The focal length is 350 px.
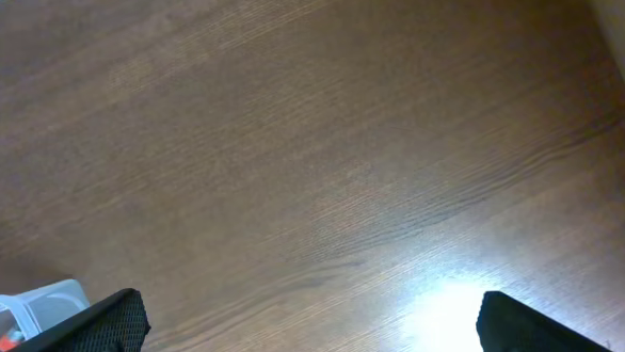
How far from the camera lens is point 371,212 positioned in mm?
384

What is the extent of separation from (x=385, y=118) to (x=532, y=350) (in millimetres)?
334

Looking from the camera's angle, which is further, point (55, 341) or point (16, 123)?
point (16, 123)

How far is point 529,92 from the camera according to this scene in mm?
402

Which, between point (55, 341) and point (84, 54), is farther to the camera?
point (84, 54)

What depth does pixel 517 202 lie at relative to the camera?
39.7 cm

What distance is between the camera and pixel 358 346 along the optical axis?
37.9cm

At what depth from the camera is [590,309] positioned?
0.400 metres

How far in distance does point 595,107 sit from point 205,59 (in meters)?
0.453

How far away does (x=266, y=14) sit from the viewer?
0.383 m

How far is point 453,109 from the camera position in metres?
0.395

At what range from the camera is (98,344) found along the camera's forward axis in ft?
0.242

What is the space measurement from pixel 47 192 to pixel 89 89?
118mm

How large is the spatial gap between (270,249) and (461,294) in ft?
0.726

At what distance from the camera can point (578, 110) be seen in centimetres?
40.6

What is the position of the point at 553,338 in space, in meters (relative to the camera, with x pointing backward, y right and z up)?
(-0.067, 0.047, -0.032)

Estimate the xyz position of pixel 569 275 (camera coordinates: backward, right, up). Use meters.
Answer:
(-0.399, 0.298, -0.116)

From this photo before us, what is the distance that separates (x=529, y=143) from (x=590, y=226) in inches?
4.78

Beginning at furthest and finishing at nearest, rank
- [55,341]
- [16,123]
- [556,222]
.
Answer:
[556,222] → [16,123] → [55,341]

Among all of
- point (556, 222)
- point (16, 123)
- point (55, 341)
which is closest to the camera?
point (55, 341)

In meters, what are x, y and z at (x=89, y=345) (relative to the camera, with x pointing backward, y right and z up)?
(-0.071, -0.047, -0.035)

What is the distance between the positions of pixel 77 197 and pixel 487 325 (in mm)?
402

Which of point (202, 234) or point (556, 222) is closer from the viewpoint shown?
point (202, 234)
